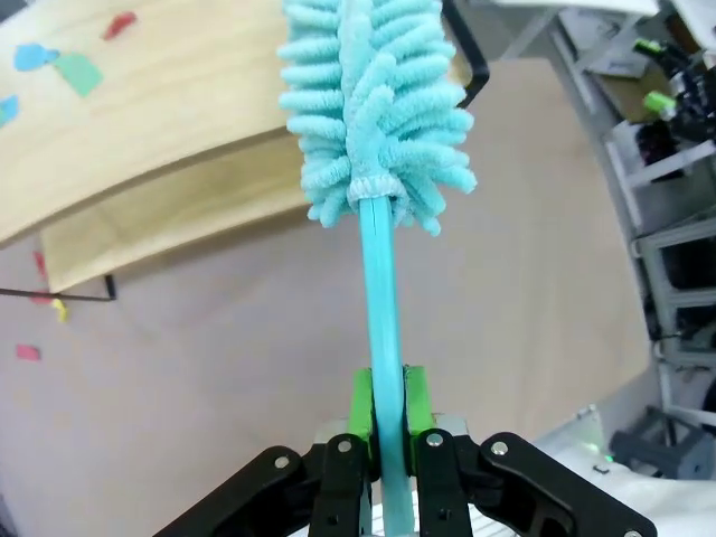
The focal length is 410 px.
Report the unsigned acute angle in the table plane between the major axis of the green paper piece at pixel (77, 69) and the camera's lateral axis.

approximately 42 deg

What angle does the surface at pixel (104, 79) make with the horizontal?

approximately 0 deg

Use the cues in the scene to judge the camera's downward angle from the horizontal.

approximately 80 deg

